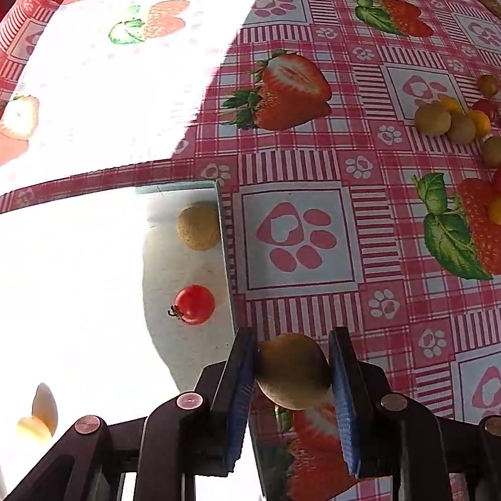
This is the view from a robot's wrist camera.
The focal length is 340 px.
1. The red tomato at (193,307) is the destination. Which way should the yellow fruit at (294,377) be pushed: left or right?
left
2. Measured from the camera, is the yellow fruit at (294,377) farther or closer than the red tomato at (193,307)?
closer
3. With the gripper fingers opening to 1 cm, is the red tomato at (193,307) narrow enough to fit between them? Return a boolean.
false
